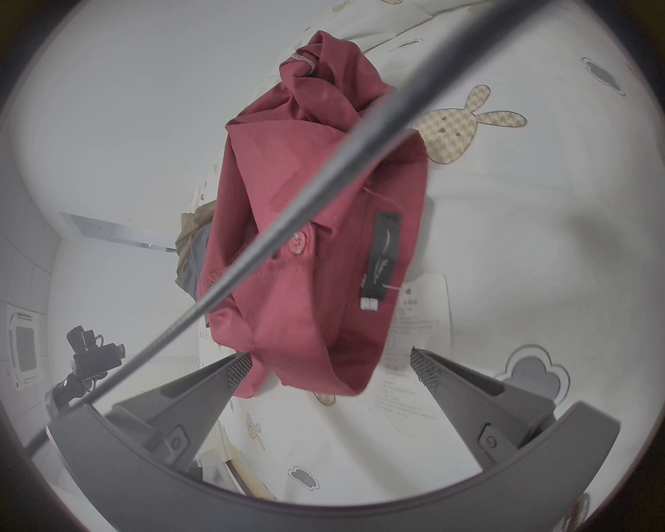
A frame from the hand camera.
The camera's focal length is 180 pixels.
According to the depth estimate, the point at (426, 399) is 8.8 centimetres from the camera.
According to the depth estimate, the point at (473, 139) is 8.5 centimetres from the camera.
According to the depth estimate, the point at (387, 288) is 12.2 centimetres from the camera.
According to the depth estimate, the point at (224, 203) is 17.6 centimetres from the camera.
